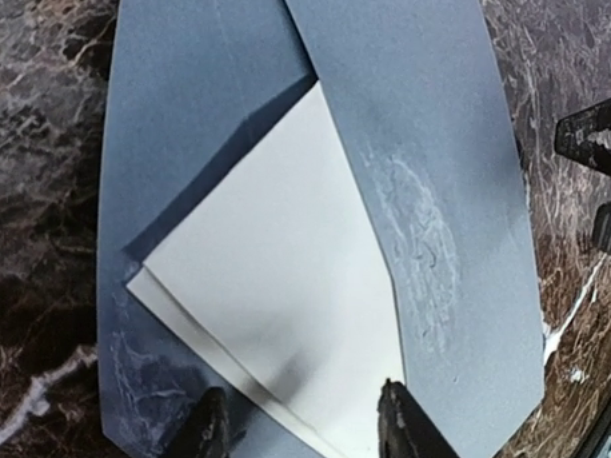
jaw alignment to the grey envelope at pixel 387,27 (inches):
right 1.0, then up 2.8
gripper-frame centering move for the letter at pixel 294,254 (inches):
left 0.1, then up 0.9
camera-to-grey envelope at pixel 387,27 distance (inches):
5.1
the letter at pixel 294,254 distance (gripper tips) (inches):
1.4
